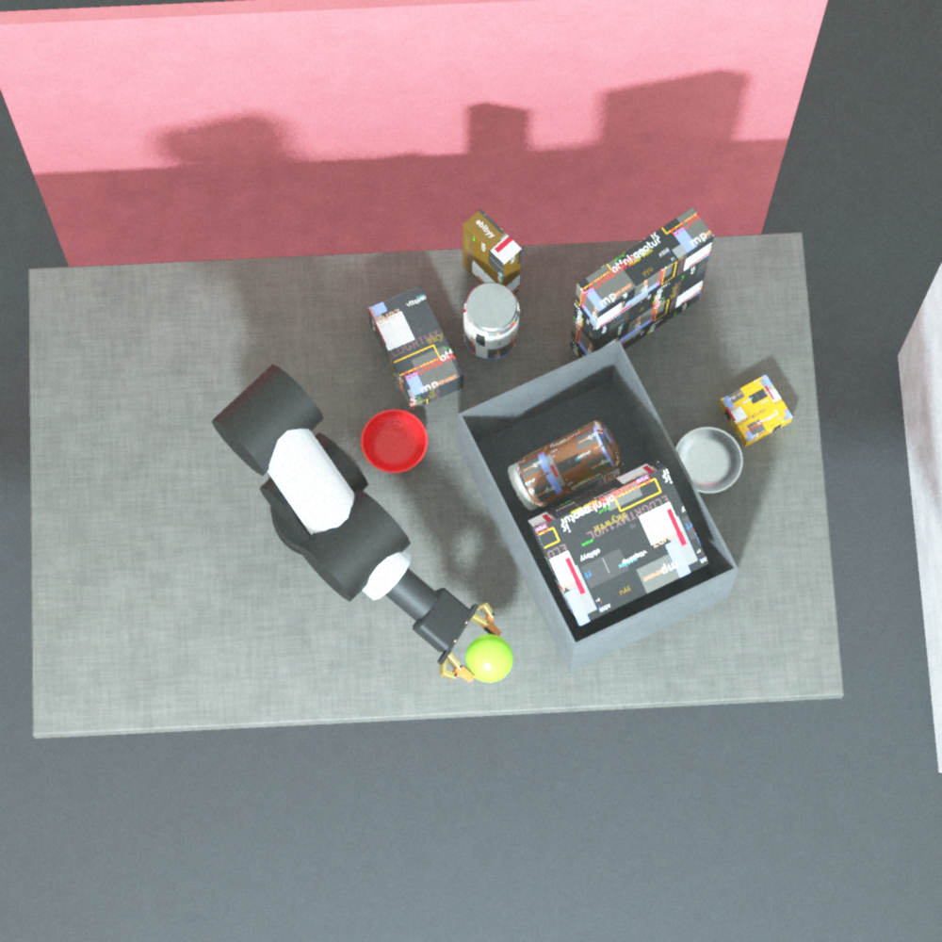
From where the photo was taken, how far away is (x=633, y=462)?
4.19 m

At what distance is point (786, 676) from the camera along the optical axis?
4.11m

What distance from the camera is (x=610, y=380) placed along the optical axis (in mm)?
4227

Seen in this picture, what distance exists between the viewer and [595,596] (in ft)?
13.02

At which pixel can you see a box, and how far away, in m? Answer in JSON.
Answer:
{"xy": [415, 348], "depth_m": 4.181}

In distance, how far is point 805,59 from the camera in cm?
419.4

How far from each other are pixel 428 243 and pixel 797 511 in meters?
0.99

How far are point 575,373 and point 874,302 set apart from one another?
41.27 inches

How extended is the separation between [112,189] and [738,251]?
1.03 m

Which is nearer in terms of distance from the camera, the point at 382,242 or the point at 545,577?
the point at 545,577

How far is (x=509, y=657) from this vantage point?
3.96 metres

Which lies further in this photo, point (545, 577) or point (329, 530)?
point (545, 577)

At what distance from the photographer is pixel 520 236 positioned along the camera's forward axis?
4.84m

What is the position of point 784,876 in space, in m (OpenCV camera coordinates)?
(0.524, 0.678, 4.692)

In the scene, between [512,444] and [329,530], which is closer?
[329,530]

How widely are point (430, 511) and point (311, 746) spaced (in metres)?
0.73

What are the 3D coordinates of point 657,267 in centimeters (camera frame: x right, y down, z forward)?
(26.5, -29.0, 399.1)

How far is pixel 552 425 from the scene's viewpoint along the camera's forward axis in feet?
13.81
